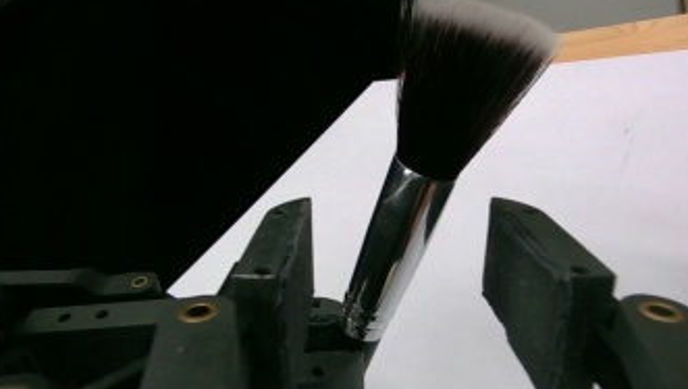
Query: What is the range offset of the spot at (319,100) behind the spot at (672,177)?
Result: 120.7 cm
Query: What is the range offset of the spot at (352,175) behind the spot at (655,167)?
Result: 19.0 cm
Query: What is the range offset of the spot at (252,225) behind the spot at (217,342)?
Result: 43.0 cm
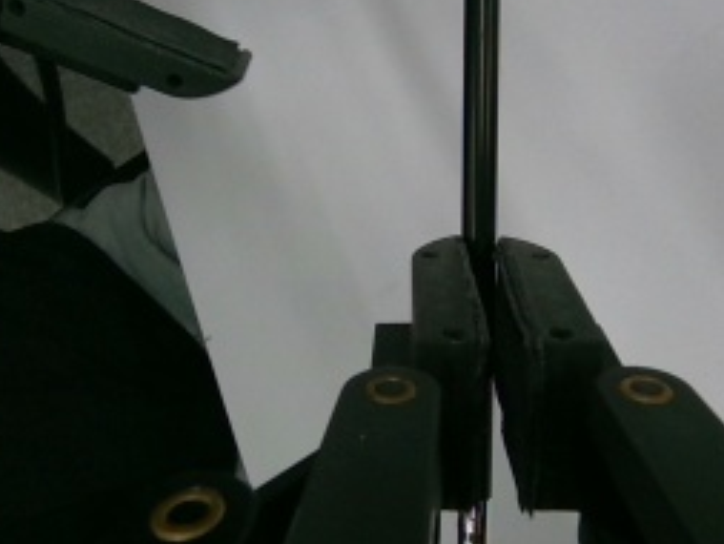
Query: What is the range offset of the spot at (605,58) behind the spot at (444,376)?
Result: 12.2 cm
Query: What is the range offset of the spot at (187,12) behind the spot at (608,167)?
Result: 7.9 cm
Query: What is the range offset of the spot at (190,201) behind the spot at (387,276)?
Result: 3.6 cm
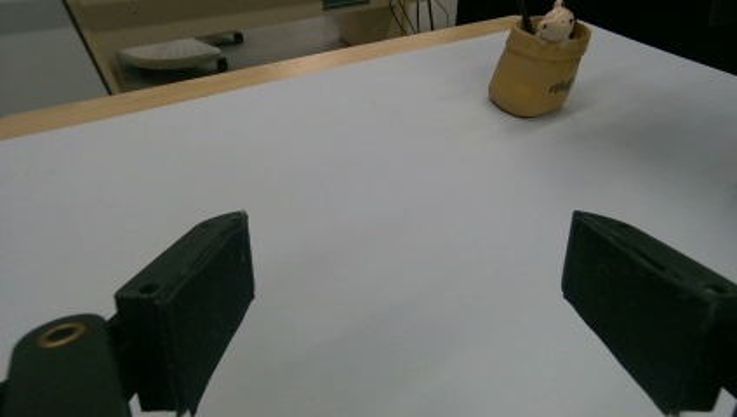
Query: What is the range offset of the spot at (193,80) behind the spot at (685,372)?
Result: 40.6 cm
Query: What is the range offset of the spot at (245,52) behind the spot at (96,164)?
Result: 161.2 cm
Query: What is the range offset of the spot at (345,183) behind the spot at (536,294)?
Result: 7.2 cm
